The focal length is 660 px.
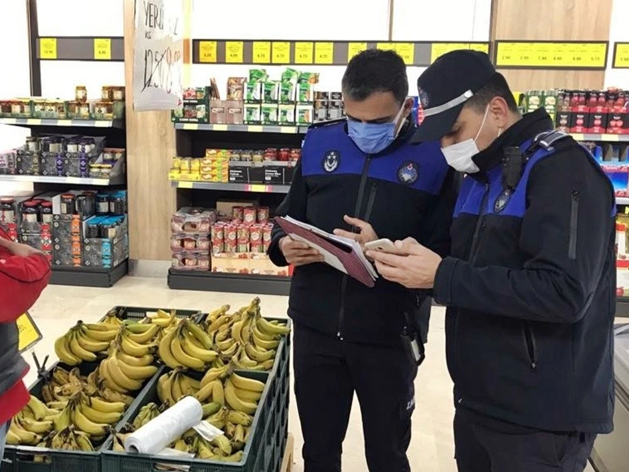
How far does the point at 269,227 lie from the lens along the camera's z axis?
562 cm

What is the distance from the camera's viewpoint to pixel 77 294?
551cm

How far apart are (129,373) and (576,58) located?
482 cm

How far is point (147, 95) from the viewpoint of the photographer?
326 cm

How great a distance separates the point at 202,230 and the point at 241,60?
5.30 ft

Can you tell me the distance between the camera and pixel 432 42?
5812 millimetres

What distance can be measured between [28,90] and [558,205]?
19.2 ft

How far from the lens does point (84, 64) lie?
612 centimetres

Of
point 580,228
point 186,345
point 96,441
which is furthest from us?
point 186,345

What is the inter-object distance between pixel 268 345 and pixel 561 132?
1.48 meters

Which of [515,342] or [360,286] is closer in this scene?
[515,342]

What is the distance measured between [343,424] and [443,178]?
0.94 metres

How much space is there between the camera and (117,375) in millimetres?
2306

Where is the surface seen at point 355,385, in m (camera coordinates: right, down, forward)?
(0.14, 0.52, 2.31)

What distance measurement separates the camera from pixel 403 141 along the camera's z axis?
221cm

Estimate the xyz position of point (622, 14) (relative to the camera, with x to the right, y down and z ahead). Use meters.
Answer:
(2.58, -1.87, 5.74)

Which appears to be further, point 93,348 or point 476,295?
point 93,348

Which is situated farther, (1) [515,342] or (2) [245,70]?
(2) [245,70]

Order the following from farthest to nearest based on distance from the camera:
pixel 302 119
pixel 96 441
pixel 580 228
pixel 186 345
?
pixel 302 119
pixel 186 345
pixel 96 441
pixel 580 228

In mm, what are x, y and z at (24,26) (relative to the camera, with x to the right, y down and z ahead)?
(-2705, -1960, 6015)

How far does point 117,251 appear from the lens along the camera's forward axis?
5855 mm

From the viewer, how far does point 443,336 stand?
483 cm

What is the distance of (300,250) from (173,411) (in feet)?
2.18
